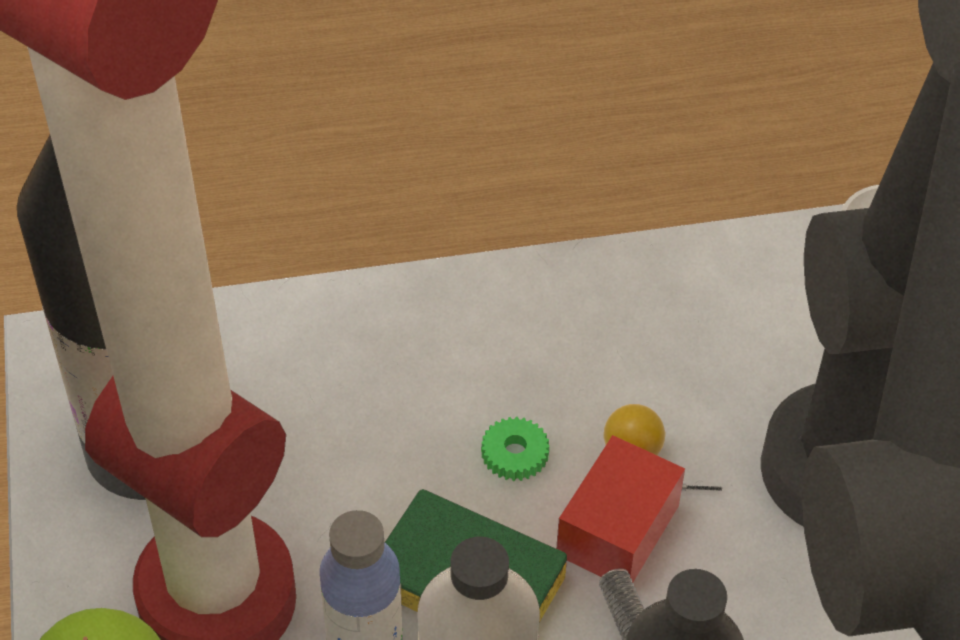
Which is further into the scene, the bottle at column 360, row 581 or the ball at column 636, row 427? the ball
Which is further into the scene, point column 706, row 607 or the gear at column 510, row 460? the gear at column 510, row 460
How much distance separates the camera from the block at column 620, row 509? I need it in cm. 108.5 centimetres
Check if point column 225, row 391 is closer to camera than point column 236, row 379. yes
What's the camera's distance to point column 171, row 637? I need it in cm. 103.7 centimetres
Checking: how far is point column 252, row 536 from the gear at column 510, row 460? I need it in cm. 19.5 centimetres
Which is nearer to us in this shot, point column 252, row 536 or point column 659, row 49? point column 252, row 536
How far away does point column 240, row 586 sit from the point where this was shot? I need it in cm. 103.6 centimetres
